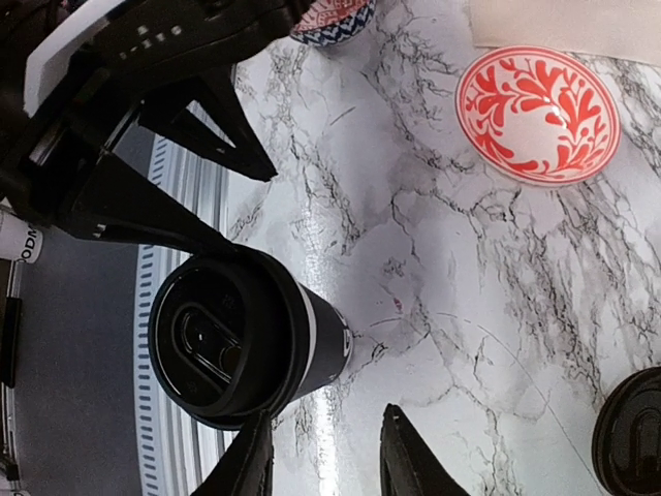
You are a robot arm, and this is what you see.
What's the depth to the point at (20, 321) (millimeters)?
450
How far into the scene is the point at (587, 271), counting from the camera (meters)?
0.201
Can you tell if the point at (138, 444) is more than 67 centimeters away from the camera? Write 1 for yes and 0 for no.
0
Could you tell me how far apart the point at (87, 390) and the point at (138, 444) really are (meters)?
0.112
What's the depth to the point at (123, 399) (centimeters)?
31.6
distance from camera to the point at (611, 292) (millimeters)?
189
